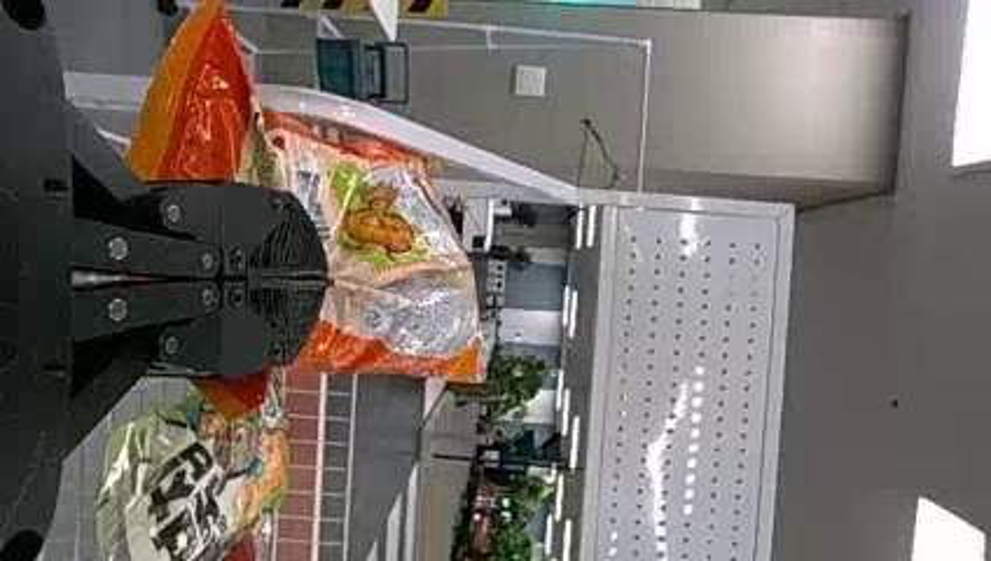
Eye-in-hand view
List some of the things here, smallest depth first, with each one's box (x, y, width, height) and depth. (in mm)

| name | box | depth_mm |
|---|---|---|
| green snack bag | [96, 372, 194, 189] | 334 |
| white perforated metal shelf | [552, 194, 240, 367] | 512 |
| green potted plant | [507, 477, 47, 49] | 6768 |

